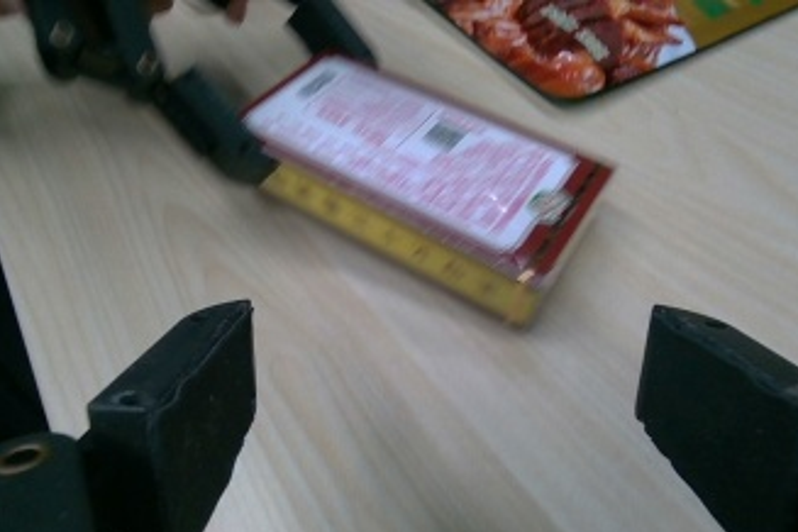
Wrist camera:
Query: Tell me if the small box at pixel 464,196 would slide into a 0.11 m opening without touching the sides. Return JSON.
Result: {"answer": true}
Query: Find the distance between the small box at pixel 464,196 and the camera. I need it in m. Return JSON.
Result: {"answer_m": 0.163}
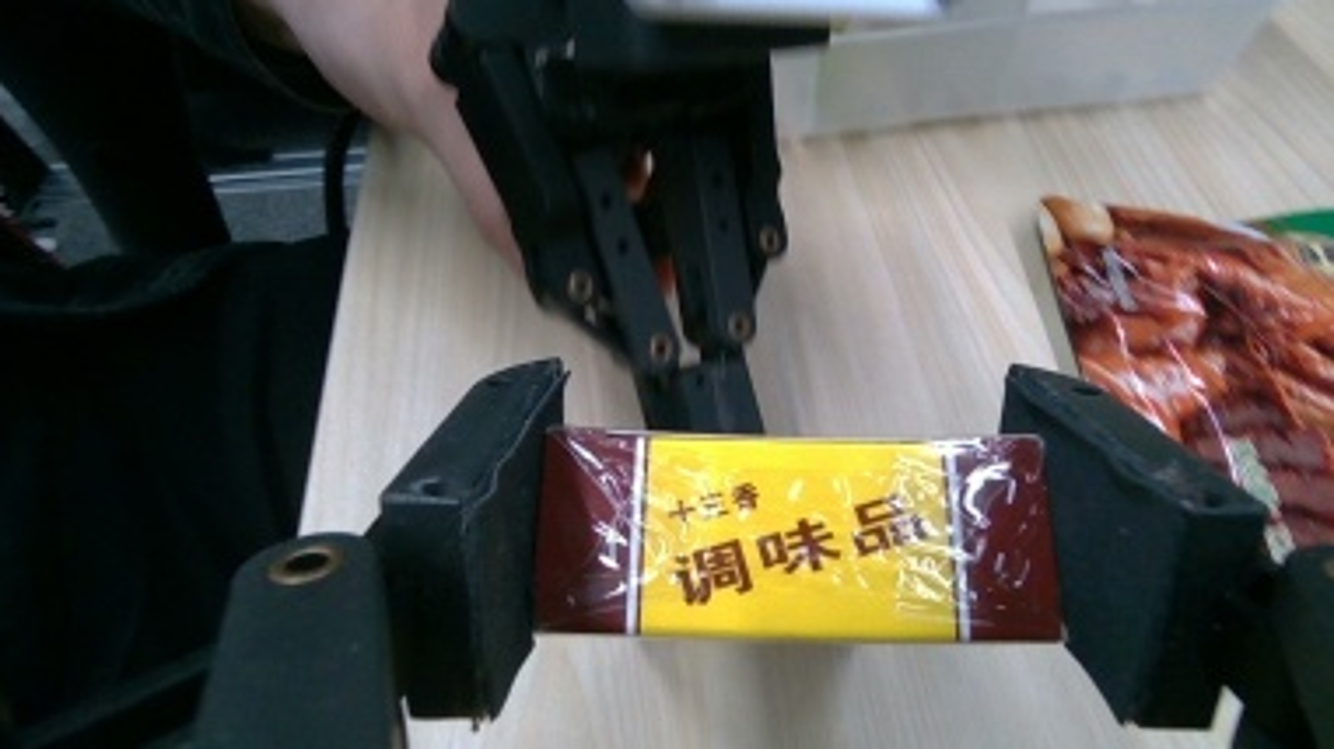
Query: Tell me if the packet at pixel 719,537 would slide into a 0.0099 m opening without touching the sides. Return JSON.
Result: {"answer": false}
Query: Find the distance between the box at pixel 1101,19 and the camera. I need it in m. Return JSON.
Result: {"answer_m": 0.270}
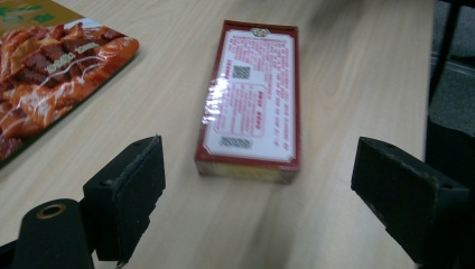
Query: Tell me if the box at pixel 248,147 would slide into a 0.031 m opening without touching the sides. Return JSON.
Result: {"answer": false}
Query: Find the distance between the box at pixel 248,147 and the camera. I need it in m. Return JSON.
Result: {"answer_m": 0.137}
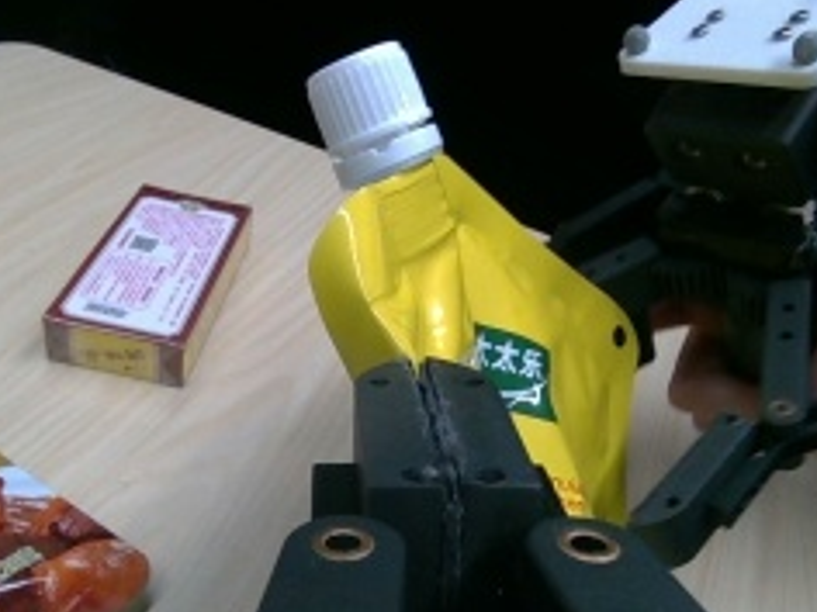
Query: Find the distance between the box at pixel 129,316 and the camera. I need it in m. Return JSON.
Result: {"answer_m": 0.310}
